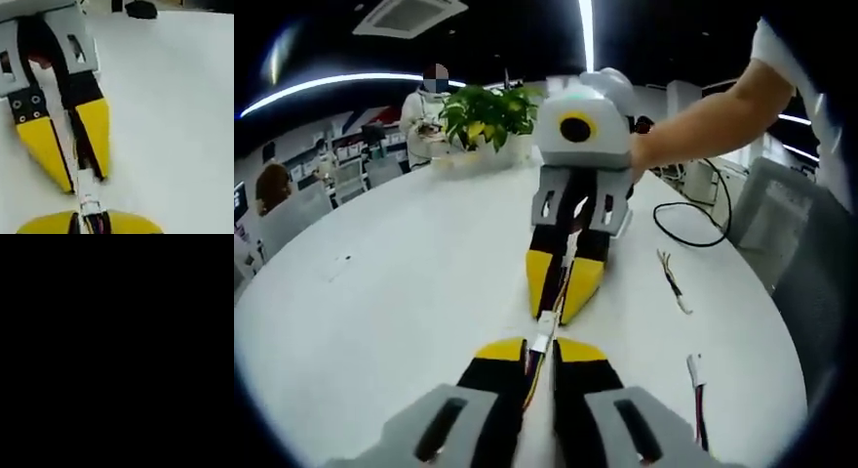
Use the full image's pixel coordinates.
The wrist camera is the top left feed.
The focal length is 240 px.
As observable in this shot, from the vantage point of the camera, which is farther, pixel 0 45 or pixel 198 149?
pixel 198 149

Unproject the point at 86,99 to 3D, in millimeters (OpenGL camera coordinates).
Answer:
(-19, 11, -145)

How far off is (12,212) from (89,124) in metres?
0.07

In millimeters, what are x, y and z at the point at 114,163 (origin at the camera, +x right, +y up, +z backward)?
(-2, -32, -162)

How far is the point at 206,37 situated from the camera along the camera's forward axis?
0.40 metres

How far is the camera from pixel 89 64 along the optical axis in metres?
0.15

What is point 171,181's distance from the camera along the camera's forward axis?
15.1 cm

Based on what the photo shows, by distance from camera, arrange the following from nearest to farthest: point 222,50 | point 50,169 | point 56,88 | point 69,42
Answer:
point 50,169, point 69,42, point 56,88, point 222,50

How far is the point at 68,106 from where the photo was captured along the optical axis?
0.481 ft

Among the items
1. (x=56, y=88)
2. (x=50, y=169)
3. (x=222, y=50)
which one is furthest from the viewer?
(x=222, y=50)

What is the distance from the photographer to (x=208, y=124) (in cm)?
19.9

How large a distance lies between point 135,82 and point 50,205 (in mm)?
164

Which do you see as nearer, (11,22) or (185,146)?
(11,22)

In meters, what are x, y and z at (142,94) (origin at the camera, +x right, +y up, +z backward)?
(0.026, 0.023, -0.236)

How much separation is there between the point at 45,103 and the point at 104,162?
0.05 meters

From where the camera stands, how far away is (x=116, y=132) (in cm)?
19.0

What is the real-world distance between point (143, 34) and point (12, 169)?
0.33 meters

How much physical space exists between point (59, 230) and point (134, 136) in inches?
4.24

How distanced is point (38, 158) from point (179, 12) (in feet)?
1.87

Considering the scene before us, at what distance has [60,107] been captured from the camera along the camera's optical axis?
0.21 meters

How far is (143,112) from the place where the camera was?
0.21 meters

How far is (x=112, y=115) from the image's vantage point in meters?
0.21

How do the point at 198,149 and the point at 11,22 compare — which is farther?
the point at 198,149
